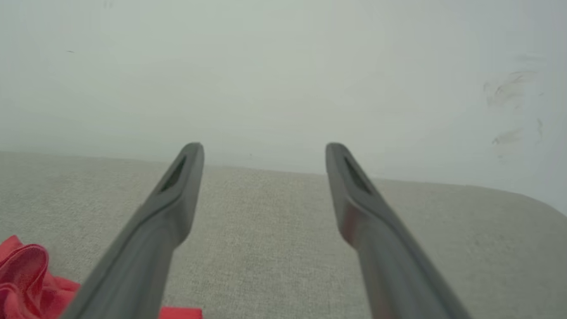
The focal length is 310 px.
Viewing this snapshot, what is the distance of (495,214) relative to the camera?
1.328 feet

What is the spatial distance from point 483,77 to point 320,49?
28.3cm

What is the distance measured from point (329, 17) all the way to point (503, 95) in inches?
13.13

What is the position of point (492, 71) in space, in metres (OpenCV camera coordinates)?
(0.358, -0.151, 0.536)

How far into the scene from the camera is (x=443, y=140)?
0.597 metres

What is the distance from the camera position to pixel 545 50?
51.1 cm

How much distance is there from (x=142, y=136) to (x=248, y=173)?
0.320m

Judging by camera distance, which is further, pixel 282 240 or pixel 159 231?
pixel 282 240

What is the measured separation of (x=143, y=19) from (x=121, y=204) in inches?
14.84

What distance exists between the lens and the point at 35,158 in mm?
513

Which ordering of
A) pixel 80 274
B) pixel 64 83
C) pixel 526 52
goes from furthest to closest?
pixel 64 83
pixel 526 52
pixel 80 274

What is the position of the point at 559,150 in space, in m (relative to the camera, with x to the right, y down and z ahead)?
(0.501, -0.017, 0.578)

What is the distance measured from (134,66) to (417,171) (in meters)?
0.606

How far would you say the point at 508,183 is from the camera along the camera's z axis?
24.31 inches

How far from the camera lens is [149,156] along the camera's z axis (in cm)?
68.0

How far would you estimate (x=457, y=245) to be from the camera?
0.345 meters

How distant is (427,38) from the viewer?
0.525 metres

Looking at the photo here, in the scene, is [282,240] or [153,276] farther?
[282,240]

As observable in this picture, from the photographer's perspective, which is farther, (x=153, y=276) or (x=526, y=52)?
(x=526, y=52)

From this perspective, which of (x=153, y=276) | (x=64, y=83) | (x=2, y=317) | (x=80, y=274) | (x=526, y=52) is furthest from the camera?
(x=64, y=83)

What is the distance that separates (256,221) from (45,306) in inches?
8.08

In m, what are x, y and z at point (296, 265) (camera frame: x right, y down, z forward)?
(0.011, 0.099, 0.303)

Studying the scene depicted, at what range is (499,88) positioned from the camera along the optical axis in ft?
1.790
